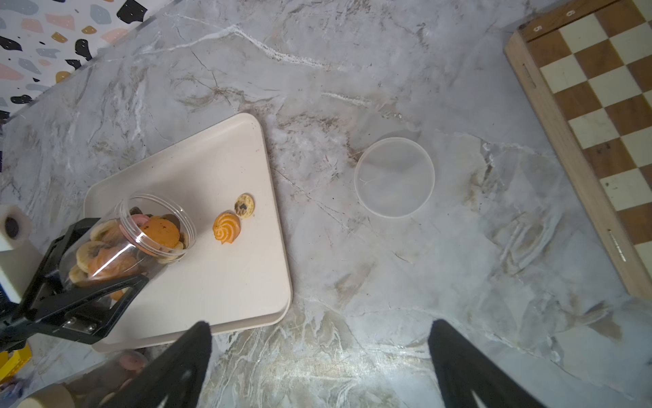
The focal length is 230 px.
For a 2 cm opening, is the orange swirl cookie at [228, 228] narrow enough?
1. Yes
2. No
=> 2. No
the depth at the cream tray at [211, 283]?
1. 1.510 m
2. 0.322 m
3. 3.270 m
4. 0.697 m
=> 2. 0.322 m
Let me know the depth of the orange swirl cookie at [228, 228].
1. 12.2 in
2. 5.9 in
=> 1. 12.2 in
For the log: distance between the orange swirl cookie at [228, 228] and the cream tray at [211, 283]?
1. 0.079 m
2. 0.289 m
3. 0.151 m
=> 1. 0.079 m
